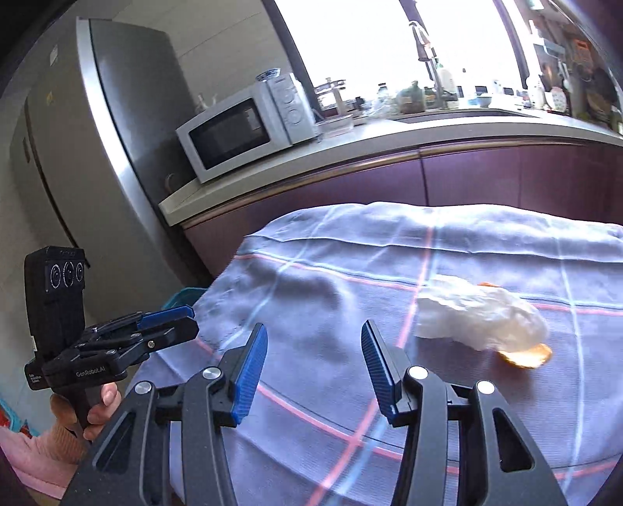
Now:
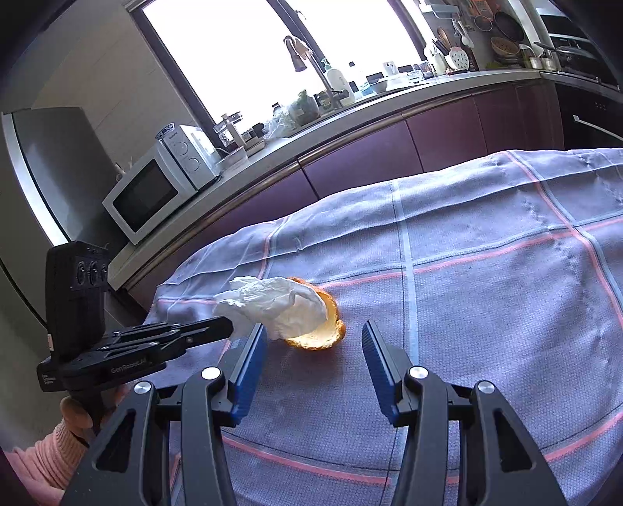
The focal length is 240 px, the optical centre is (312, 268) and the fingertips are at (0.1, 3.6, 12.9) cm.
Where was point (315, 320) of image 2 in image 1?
[528, 341]
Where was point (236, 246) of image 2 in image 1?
[379, 221]
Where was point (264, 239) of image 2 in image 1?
[424, 226]
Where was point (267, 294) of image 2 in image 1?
[489, 304]
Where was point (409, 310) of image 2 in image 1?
[577, 342]
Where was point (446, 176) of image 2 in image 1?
[583, 230]
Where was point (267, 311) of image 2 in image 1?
[486, 322]
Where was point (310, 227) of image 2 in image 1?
[479, 232]
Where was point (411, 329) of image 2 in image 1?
[580, 359]
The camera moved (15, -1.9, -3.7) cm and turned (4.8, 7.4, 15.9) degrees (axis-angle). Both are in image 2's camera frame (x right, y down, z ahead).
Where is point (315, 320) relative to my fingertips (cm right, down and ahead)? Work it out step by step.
Match in image 1: (528, 341)
Lens distortion: too large to triangulate
Depth: about 16.1 cm
Right of the camera = (x - centre x) * depth / focal length = (315 - 312) * 16.1 / 240 = 0.2 cm
Down from the camera = (y - centre y) * depth / focal length = (320 - 268) * 16.1 / 240 = 3.5 cm
From the fingertips = (right, down, depth) - fingertips = (0.2, 3.5, 16.1) - (0.1, 3.6, 12.9) = (0.1, -0.1, 3.2) cm
Between the fingers? no
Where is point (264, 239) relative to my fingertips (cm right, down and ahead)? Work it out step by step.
Match in image 1: (424, 226)
Lens distortion: too large to triangulate
Depth: about 31.9 cm
Right of the camera: about -6.6 cm
Down from the camera: about -3.9 cm
From the fingertips = (right, down, depth) - fingertips = (-6.6, -3.9, 31.9) - (0.1, 3.6, 12.9) = (-6.7, -7.5, 19.0) cm
Between the fingers? no
